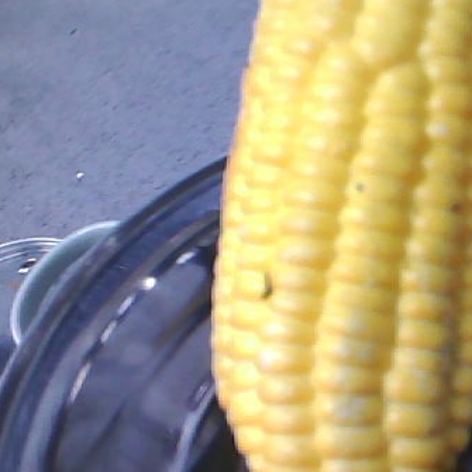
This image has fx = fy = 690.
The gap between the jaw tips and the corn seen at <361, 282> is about 46 mm.
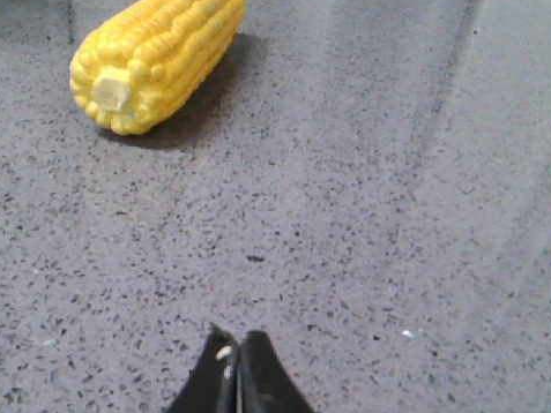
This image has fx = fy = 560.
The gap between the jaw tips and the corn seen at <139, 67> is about 152 mm.
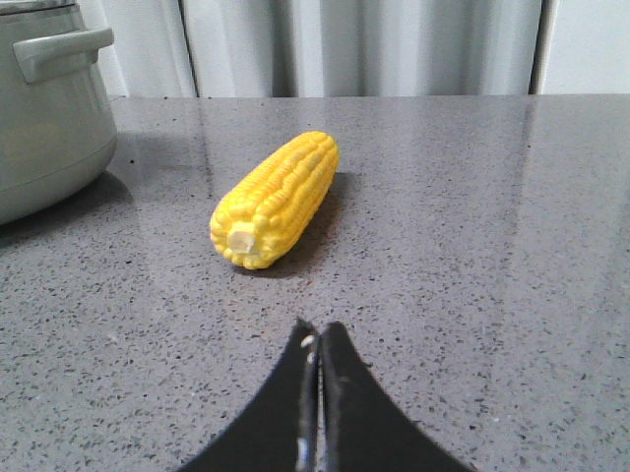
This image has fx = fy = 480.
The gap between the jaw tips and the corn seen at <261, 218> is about 145 mm.
